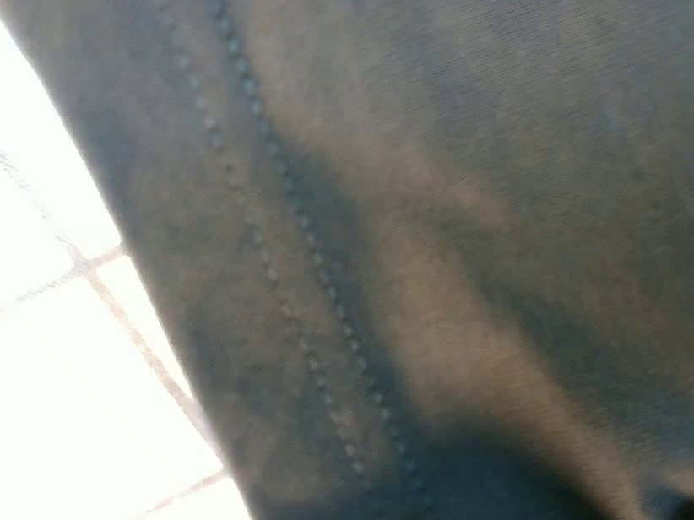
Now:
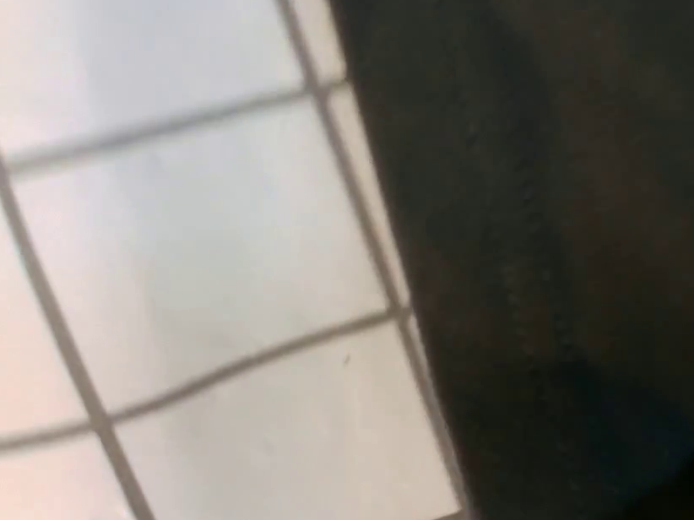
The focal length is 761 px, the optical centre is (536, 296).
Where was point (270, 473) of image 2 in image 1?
out of view
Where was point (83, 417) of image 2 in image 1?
out of view
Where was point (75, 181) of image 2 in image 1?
out of view
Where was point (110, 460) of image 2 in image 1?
out of view
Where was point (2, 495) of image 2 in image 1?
out of view
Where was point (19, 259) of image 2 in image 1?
out of view
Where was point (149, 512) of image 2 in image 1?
out of view
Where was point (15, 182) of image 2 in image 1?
out of view
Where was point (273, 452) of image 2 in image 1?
out of view
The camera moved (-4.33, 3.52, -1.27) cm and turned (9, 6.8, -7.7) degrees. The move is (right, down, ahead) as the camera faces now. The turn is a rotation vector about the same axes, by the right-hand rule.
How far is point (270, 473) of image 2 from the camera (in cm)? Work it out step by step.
Match in image 1: out of view, so can't triangulate
Depth ≈ 12.3 cm
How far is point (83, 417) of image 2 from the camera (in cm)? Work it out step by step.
Match in image 1: out of view, so can't triangulate
Depth ≈ 11.9 cm
